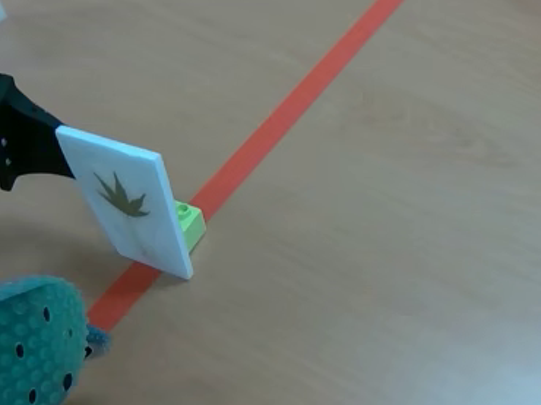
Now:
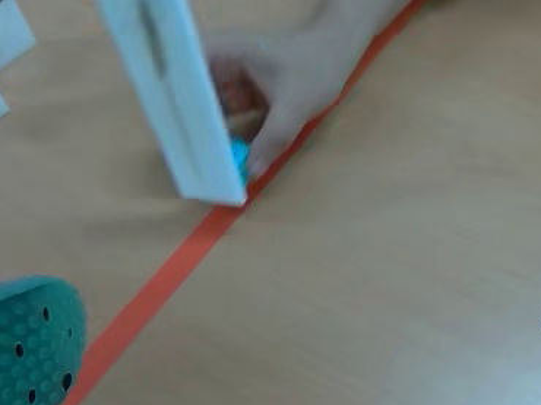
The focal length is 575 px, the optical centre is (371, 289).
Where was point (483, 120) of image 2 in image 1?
[479, 111]
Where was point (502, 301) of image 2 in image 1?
[500, 299]
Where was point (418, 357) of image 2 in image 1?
[413, 357]
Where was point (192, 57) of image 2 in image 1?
moved
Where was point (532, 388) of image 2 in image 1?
[532, 390]
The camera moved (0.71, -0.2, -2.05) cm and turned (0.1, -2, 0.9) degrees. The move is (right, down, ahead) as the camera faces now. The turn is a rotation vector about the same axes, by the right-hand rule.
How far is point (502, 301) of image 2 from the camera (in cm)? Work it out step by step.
Same point in image 1: (500, 299)
Lens distortion: small
Without the rotation = (500, 299) rotated by (-0.1, 2, -0.9) degrees = (521, 298)
Parallax in x = 521 - 502 = 19 px
Pixels from centre = 521 - 371 = 150 px
Depth = (focal length × move right - pixels from centre × move ahead) / parallax = (575 × 0.71 - 150 × (-2.05)) / 19 = (408.25 - (-307.5)) / 19 = 715.75 / 19 = 37.7 cm
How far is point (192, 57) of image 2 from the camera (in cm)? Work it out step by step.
Same point in image 1: it moved, so can't triangulate
Depth ≈ 30.0 cm
